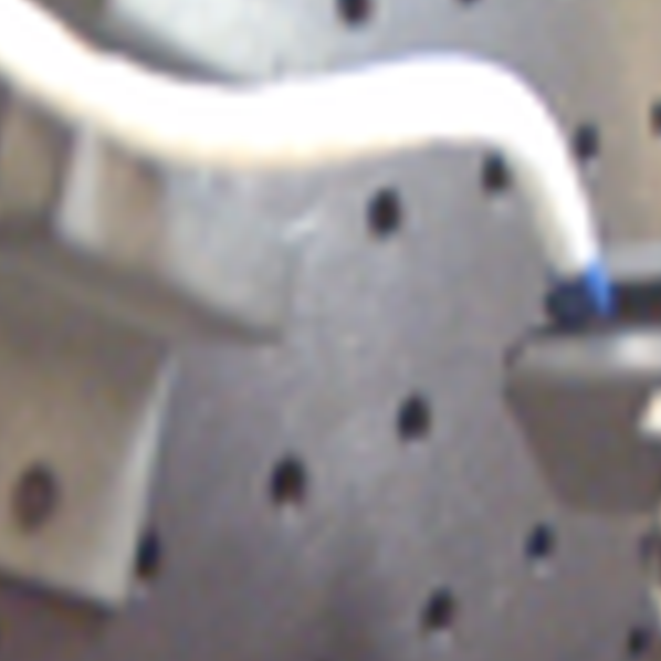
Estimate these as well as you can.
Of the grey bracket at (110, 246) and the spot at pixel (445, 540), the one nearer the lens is the grey bracket at (110, 246).
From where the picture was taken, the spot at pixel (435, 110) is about 0.11 metres away.
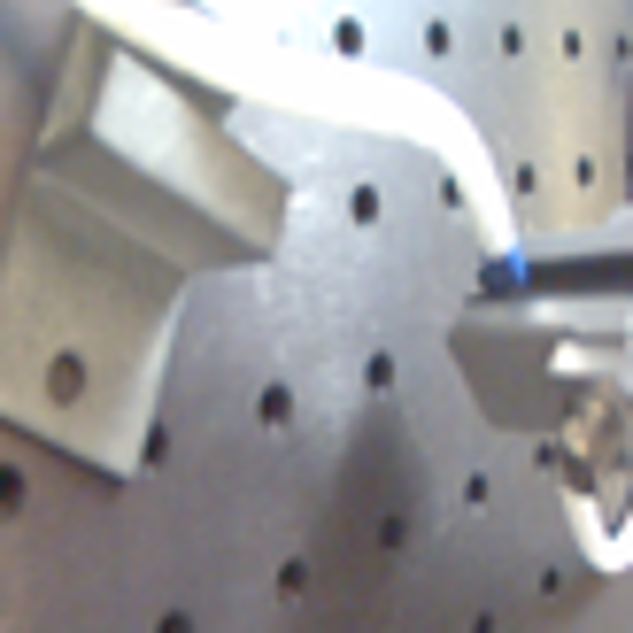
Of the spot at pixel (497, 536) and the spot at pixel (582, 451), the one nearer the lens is the spot at pixel (582, 451).
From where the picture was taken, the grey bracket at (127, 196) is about 0.11 metres away.
